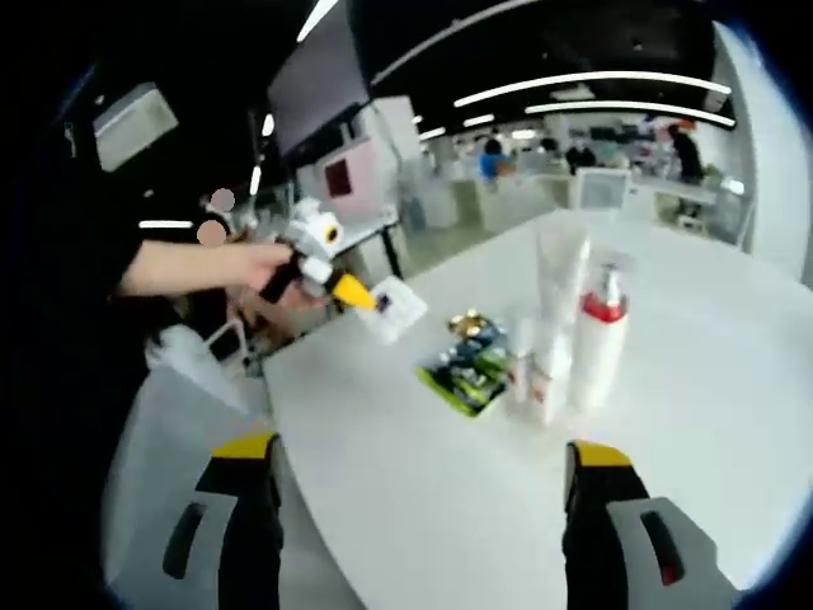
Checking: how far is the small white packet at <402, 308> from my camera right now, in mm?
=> 306
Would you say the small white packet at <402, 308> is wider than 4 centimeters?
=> yes
